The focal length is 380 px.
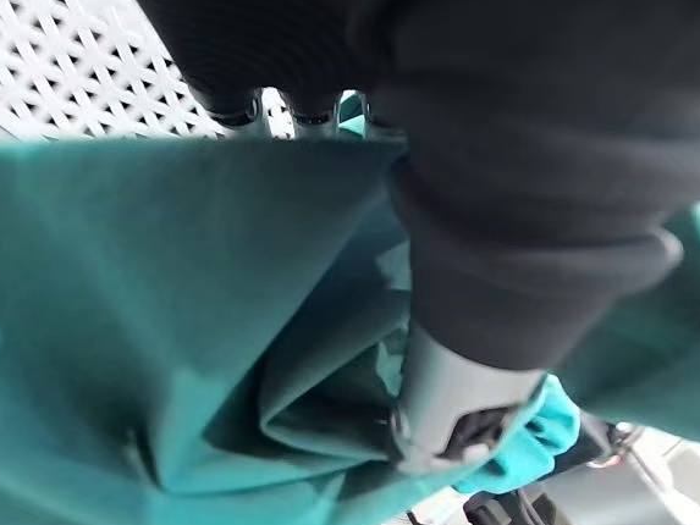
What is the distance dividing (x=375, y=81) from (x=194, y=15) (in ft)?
0.11

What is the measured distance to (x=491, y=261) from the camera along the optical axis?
0.06m

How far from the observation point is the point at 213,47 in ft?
0.26

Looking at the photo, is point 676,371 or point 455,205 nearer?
point 455,205

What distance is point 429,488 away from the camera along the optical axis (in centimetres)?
11.6

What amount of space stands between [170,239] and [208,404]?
0.05 meters

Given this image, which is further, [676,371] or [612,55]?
[676,371]

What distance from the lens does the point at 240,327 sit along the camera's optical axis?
0.344ft

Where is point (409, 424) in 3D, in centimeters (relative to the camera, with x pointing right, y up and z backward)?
(1.6, -4.2, -9.7)

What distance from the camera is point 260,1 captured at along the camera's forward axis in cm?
6.6

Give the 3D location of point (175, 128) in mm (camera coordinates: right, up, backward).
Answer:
(-110, 84, -246)

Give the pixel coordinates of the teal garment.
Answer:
(143, 324)

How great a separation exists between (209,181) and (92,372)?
0.07m

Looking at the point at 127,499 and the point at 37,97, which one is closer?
the point at 127,499

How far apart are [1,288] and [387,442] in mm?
118

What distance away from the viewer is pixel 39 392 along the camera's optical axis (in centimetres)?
11.1

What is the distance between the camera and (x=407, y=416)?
0.320ft

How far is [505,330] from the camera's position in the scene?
69 mm
